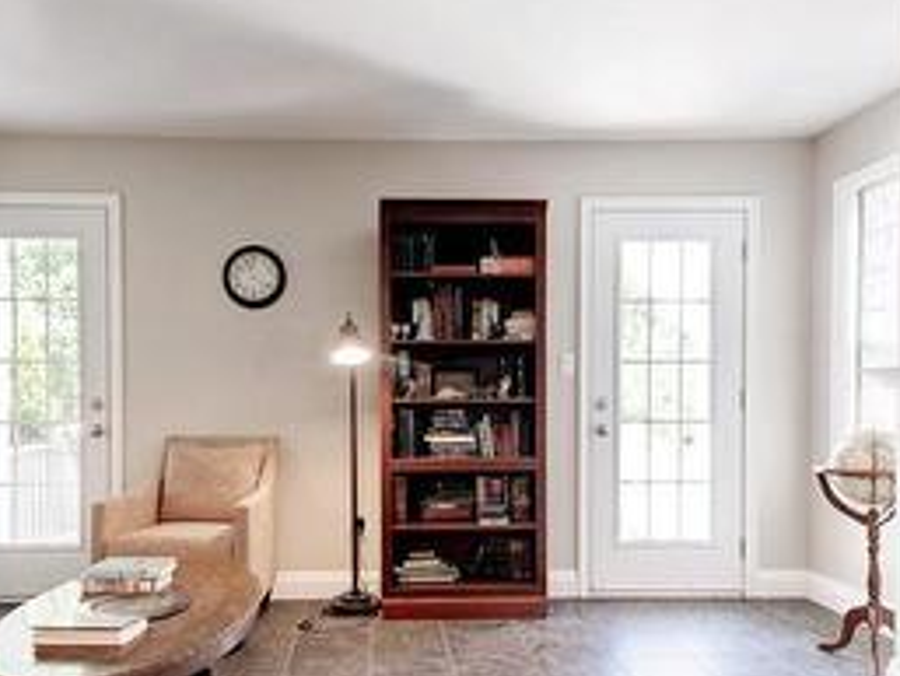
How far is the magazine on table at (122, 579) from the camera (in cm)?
230.1
